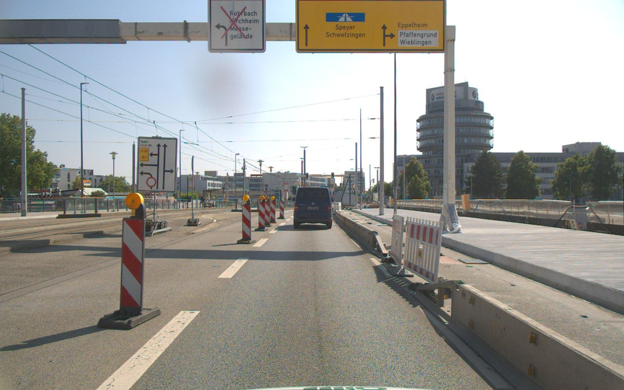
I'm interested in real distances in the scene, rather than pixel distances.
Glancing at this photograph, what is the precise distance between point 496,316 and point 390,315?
1937mm

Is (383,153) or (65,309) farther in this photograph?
(383,153)

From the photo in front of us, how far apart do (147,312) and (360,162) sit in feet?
198

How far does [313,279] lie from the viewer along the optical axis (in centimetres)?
942

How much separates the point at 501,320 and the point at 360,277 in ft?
16.2

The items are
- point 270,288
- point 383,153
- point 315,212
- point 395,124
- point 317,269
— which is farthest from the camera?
point 383,153

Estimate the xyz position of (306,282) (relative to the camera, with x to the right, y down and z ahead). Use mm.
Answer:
(-189, 1506, 9137)

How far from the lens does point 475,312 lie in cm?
564

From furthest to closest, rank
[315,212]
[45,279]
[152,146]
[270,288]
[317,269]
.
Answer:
[315,212] → [152,146] → [317,269] → [45,279] → [270,288]

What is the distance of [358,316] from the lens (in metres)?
6.61

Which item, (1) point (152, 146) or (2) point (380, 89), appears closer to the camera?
(1) point (152, 146)

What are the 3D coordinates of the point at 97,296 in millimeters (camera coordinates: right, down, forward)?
(-3220, 1463, 7712)

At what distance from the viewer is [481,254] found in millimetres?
14133

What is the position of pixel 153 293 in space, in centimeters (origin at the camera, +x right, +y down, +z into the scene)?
(-250, 148, 803)

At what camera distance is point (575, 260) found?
11.0 meters

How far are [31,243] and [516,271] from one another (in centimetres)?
1199

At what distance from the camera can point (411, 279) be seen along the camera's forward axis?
9805mm

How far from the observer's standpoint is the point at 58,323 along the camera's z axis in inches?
238

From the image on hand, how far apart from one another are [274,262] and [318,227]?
14.1m

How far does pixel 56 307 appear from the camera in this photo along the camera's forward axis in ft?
22.8

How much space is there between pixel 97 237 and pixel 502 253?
12419mm

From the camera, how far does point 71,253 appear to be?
12636 mm

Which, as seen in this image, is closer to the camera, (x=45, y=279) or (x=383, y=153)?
(x=45, y=279)
